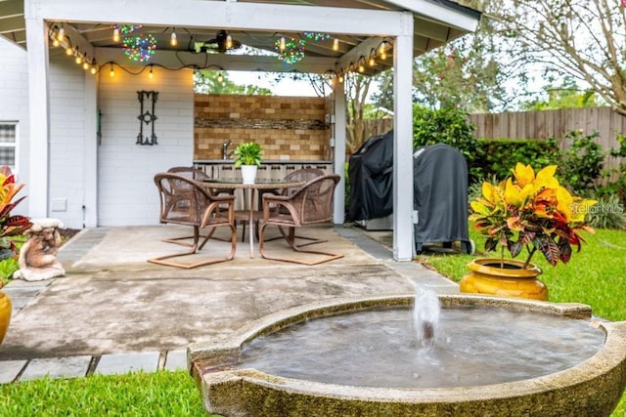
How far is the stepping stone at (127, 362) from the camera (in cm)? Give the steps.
Opposite edges: (96, 365), (159, 361)
Actual span ≈ 30.8 cm
Span in the image = √((159 − 96)² + (365 − 361)²) = 63 px
Focal length ≈ 580 px
Depth = focal length × actual span / span in the image = 580 × 30.8 / 63 = 283.6 cm
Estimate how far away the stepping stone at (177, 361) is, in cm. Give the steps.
Opposite edges: (165, 362), (187, 362)
Actual span ≈ 11.0 cm
Span in the image = 187 − 165 = 22 px
Depth = focal length × actual span / span in the image = 580 × 11.0 / 22 = 290.0 cm
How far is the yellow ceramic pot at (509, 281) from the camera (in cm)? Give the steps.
Opposite edges: (459, 282), (548, 290)
Actual span ≈ 35.8 cm
Span in the image = √((548 − 459)² + (290 − 282)²) = 89 px
Depth = focal length × actual span / span in the image = 580 × 35.8 / 89 = 233.3 cm
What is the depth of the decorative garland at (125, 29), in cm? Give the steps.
Opposite edges: (113, 28), (140, 28)
Actual span ≈ 29.7 cm
Span in the image = 140 − 113 = 27 px
Depth = focal length × actual span / span in the image = 580 × 29.7 / 27 = 638.0 cm
